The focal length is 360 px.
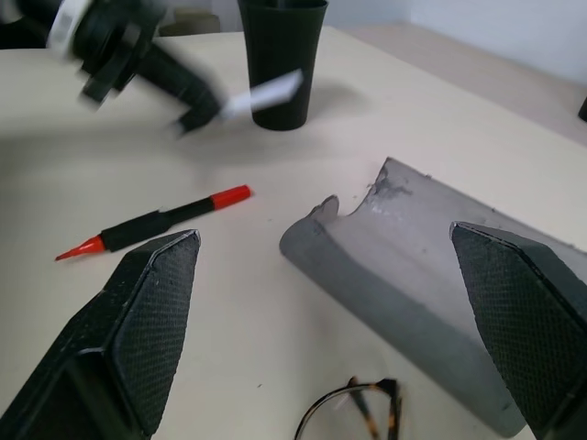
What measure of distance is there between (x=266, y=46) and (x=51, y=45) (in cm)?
16.0

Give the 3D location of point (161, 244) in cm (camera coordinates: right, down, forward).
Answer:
(-2.9, 0.5, 8.1)

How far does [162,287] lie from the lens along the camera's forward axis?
74 millimetres

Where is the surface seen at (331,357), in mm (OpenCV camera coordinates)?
(22, 72, 187)

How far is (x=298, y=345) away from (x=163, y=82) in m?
0.190

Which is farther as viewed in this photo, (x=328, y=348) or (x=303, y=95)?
(x=303, y=95)

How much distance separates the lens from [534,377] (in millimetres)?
67

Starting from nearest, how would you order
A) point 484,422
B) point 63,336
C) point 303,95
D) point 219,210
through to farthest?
1. point 63,336
2. point 484,422
3. point 219,210
4. point 303,95

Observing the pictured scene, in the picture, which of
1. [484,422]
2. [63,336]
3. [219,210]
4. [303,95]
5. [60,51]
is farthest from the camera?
[303,95]

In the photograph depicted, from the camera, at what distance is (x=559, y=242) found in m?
0.245

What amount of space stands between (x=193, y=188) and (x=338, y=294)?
15.4cm

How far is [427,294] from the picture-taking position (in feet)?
0.720

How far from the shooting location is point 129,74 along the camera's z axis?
0.754ft

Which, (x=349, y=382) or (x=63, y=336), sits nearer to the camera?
(x=63, y=336)

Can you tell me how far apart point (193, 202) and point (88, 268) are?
0.087 metres

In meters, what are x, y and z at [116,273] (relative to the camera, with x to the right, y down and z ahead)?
(-0.033, 0.010, 0.069)

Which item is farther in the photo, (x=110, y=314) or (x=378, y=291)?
(x=378, y=291)

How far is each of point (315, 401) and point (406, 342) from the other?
56mm

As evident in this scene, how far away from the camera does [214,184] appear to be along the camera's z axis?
0.984 feet

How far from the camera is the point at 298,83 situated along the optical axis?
349 millimetres

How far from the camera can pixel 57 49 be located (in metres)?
0.217

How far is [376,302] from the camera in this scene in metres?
0.196

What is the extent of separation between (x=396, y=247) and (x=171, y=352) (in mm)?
197
